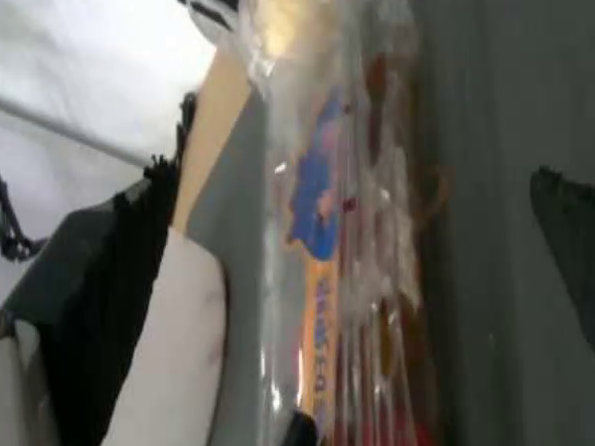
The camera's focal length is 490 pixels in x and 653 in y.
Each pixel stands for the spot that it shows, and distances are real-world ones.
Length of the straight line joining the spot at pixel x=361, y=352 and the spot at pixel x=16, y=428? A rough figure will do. 13 cm
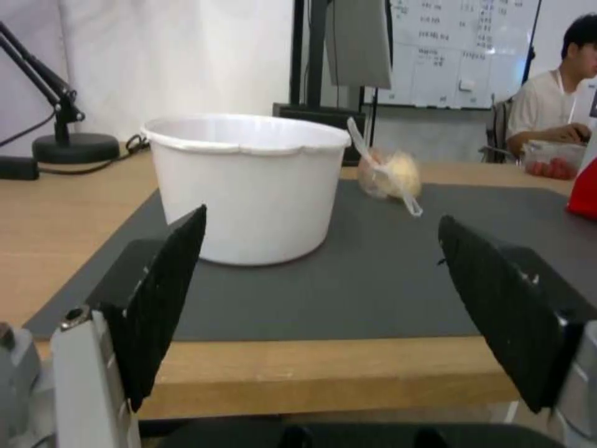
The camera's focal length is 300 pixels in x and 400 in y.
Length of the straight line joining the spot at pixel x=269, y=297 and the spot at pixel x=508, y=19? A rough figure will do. 358 cm
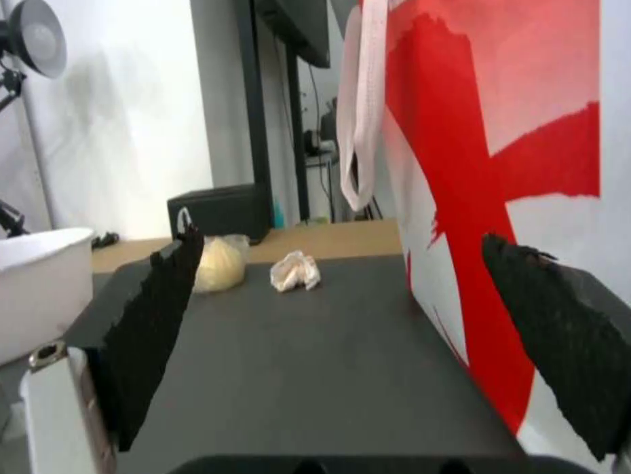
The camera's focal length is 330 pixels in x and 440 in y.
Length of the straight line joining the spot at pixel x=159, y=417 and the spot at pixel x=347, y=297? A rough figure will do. 25 cm
